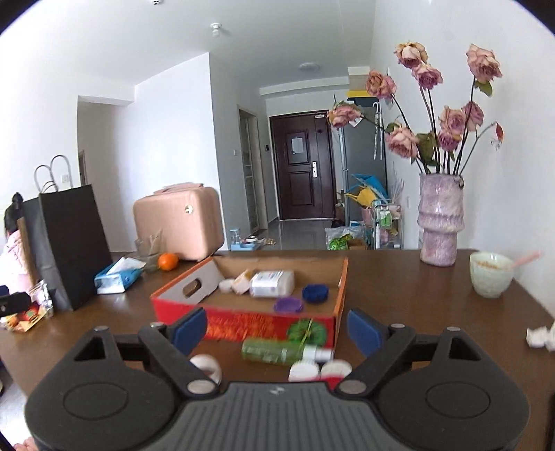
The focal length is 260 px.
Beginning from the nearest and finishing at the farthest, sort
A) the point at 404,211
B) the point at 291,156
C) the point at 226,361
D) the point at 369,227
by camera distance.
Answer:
the point at 226,361 < the point at 404,211 < the point at 369,227 < the point at 291,156

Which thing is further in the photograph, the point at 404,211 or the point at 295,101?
the point at 295,101

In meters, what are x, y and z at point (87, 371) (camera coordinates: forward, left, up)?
(0.051, 0.053, -0.033)

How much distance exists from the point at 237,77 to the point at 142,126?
1612 millimetres

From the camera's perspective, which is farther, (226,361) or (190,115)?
(190,115)

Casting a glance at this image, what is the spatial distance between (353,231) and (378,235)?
0.758 meters

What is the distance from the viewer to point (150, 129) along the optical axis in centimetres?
294.2

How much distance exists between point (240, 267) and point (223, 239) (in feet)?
1.037

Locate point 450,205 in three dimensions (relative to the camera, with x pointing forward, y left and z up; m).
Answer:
(0.527, -0.422, 0.110)

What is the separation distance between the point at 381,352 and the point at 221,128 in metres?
3.374

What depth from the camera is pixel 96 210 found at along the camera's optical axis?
2.207 feet

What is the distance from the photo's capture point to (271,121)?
467.5 centimetres

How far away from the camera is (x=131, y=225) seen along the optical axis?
351.8cm

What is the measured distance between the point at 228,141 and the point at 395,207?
228.6 centimetres

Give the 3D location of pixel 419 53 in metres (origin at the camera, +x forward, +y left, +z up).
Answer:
(0.362, -0.295, 0.413)

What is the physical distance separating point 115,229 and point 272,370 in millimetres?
4299

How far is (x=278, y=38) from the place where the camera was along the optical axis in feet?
7.585

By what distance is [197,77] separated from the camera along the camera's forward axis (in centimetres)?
258.4

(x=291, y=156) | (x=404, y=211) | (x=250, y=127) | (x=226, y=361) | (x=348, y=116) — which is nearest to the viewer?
(x=226, y=361)

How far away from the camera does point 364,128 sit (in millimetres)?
2766

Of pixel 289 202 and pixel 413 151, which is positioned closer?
pixel 413 151

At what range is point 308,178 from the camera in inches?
191.38

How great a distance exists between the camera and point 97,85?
7.235 feet
